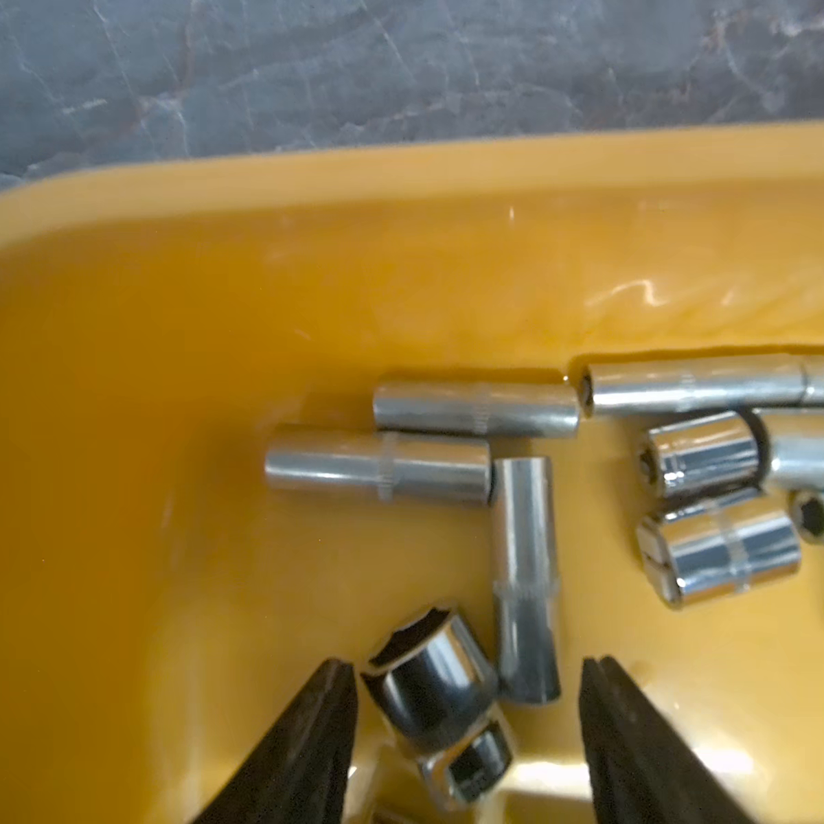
> How far forward must the end effector still travel before its fingertips come level with the long socket at (385, 465), in cm? Answer in JSON.
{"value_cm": 2.2}
> What's the horizontal offset of the long socket at (385, 465) from the tool tip in this view, in cm? Answer in JSON. Count right as positive.
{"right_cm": -1.7}
> In the gripper frame, how far must I translate up or down so I'm aligned with the long socket at (385, 465), in cm? Answer in JSON. Count down as positive.
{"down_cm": -3.5}
